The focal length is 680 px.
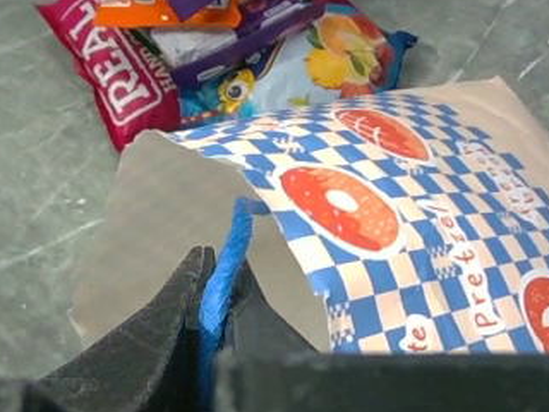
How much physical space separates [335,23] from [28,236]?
0.32 meters

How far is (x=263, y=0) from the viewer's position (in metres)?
0.54

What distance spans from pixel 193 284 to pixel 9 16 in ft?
2.20

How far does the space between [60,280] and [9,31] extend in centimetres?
29.2

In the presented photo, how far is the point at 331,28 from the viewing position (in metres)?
0.56

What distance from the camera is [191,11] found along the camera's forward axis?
1.627 ft

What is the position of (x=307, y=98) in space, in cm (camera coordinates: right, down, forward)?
(2.7, -8.7, 54.7)

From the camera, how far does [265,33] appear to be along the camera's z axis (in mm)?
539

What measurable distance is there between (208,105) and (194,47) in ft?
0.16

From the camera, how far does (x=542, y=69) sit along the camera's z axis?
59.0 cm

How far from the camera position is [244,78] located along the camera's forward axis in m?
0.55

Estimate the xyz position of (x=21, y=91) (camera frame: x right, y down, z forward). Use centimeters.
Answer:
(-25.1, -11.3, 65.3)

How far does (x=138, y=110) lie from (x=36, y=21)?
204 mm

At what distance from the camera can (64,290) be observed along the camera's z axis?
1.848ft

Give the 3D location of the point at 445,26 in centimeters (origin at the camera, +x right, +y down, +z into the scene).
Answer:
(15.7, -16.5, 62.2)

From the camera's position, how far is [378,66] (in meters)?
0.56

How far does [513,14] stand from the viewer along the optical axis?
61.8 centimetres
